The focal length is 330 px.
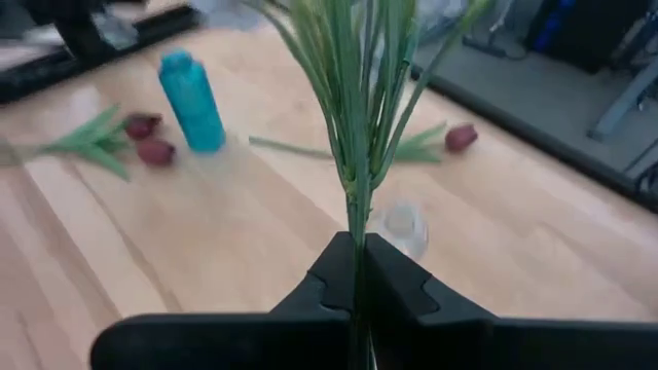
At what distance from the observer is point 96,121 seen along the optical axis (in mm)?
492

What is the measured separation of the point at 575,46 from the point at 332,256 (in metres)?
2.684

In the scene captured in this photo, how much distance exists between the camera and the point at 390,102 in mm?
97

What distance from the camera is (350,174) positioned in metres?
0.099

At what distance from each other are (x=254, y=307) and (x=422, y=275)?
1.020 ft

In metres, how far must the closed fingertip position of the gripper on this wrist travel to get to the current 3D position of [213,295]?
0.297

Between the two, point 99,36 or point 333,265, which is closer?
point 333,265

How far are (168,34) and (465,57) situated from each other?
202.7 cm

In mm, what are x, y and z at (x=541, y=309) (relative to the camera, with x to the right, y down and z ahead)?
(228, 133, 356)

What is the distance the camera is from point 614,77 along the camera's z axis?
2082 millimetres

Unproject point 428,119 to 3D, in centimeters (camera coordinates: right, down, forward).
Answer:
(15.5, -10.6, 52.5)

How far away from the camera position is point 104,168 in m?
0.447

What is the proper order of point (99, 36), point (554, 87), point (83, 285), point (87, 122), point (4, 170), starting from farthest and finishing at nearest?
point (554, 87) > point (99, 36) > point (87, 122) > point (4, 170) > point (83, 285)

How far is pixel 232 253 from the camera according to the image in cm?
38.3

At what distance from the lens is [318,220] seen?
412mm

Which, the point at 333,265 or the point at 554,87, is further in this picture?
the point at 554,87

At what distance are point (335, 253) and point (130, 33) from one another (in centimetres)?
69.0

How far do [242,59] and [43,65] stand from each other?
1.045ft

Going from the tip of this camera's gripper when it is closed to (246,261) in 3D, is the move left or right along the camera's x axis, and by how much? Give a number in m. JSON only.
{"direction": "left", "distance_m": 0.107}

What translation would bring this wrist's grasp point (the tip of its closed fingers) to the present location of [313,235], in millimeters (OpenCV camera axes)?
(-31, 41, 290)

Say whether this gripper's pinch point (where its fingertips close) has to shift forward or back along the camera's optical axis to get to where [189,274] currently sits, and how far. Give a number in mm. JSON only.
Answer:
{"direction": "forward", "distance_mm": 256}

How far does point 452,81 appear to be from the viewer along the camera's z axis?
2013 millimetres

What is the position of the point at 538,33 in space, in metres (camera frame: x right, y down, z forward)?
(1.368, -1.010, 2.162)

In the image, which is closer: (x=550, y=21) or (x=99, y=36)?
(x=99, y=36)

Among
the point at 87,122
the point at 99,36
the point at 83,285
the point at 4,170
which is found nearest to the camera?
the point at 83,285

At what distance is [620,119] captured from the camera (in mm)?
1833

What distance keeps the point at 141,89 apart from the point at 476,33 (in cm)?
240.0
